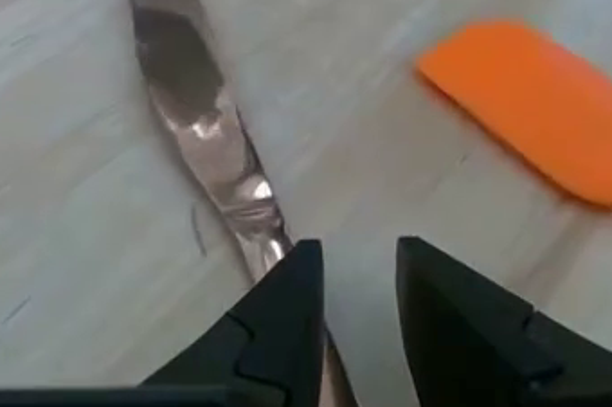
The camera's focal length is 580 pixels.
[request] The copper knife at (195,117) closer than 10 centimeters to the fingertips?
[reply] yes
